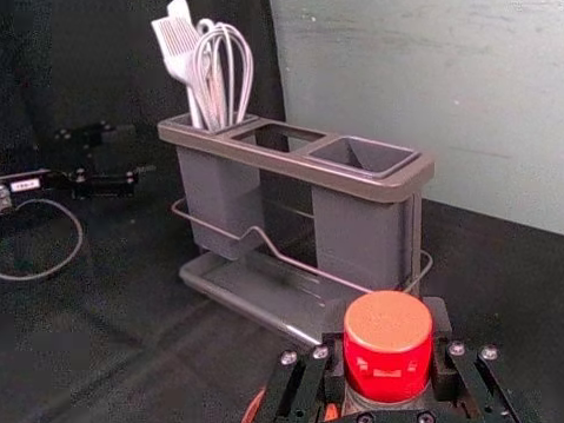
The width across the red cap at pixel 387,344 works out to 1 inch.
